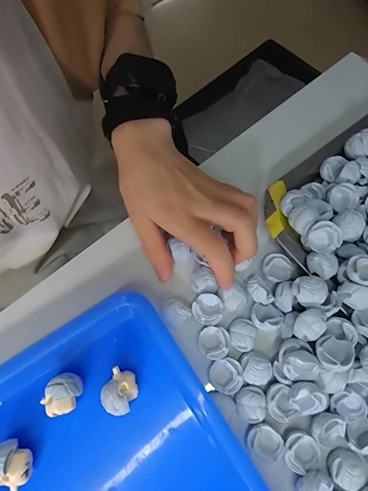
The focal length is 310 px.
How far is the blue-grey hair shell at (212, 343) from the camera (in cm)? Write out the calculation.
Edge pixels: (214, 326), (214, 360)
True size ≈ 2.6 cm
Apparent size = 360 - 326 = 34 px
Depth = focal length × true size / apparent size = 310 × 2.6 / 34 = 23.7 cm
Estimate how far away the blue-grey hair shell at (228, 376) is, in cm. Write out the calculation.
Edge pixels: (227, 357), (227, 395)
True size ≈ 2.8 cm
Apparent size = 395 - 357 = 38 px
Depth = focal length × true size / apparent size = 310 × 2.8 / 38 = 22.8 cm
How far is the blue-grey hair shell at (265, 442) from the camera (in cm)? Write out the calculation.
Edge pixels: (265, 423), (265, 459)
True size ≈ 2.5 cm
Apparent size = 459 - 423 = 36 px
Depth = focal length × true size / apparent size = 310 × 2.5 / 36 = 21.5 cm
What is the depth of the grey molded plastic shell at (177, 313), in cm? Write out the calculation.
Edge pixels: (174, 297), (174, 328)
True size ≈ 2.4 cm
Apparent size = 328 - 297 = 31 px
Depth = focal length × true size / apparent size = 310 × 2.4 / 31 = 24.0 cm
